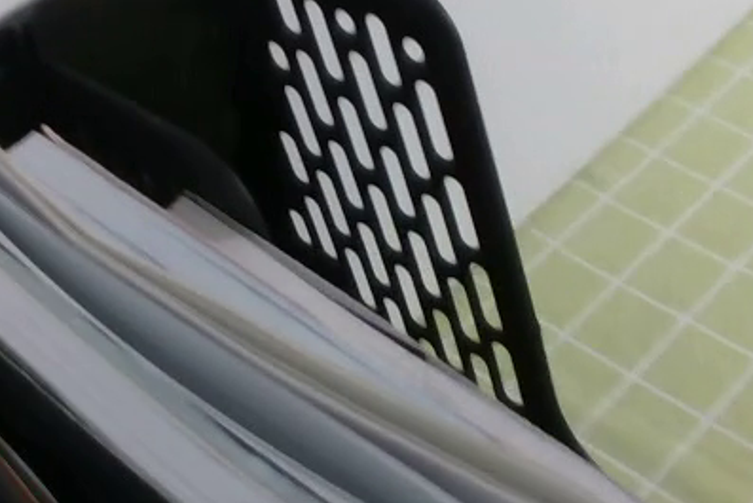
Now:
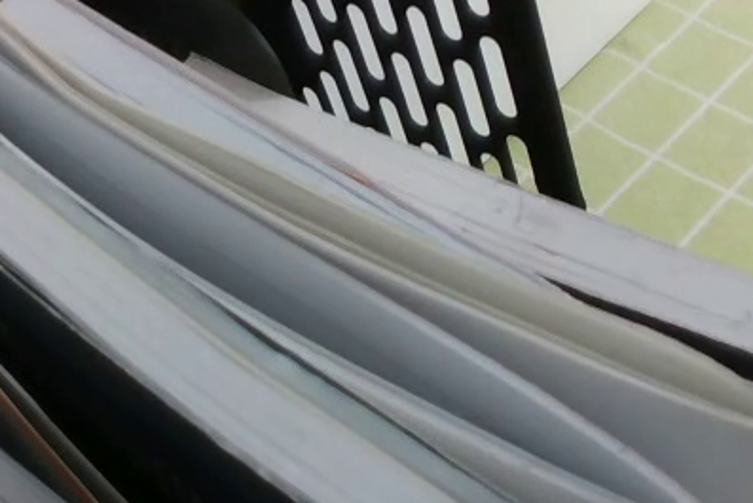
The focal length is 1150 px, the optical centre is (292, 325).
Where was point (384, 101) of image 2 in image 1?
[361, 226]
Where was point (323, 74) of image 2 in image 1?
[307, 199]
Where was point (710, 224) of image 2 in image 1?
[667, 347]
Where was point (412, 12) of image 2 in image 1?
[386, 151]
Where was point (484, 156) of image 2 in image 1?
[451, 280]
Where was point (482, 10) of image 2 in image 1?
[447, 155]
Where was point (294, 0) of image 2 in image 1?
[283, 134]
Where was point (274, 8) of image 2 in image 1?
[265, 141]
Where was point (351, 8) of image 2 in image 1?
[333, 144]
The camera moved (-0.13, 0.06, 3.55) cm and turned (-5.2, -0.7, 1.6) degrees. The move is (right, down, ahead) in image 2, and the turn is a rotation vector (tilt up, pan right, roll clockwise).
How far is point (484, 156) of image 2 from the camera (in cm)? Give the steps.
Match in image 1: (451, 280)
Lens distortion: small
With the camera's turn undone = (451, 280) rotated by (5.2, 0.7, -1.6) degrees = (464, 170)
Shift in x = 464 - 484 = -20 px
Pixels from centre = 464 - 292 = 172 px
Depth = (focal length * move right - pixels from centre * move ahead) / shift = (1150 * (-0.13) - 172 * 3.55) / (-20) = (-149.5 - 610.6) / (-20) = -760.1 / (-20) = 38.0 cm
